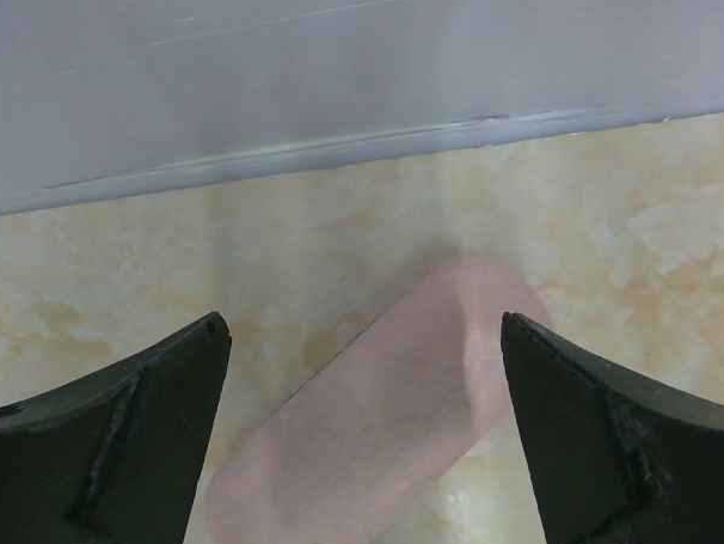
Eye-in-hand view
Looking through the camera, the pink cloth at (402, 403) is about 17.2 cm away.
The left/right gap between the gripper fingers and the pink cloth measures 1.4 cm right.
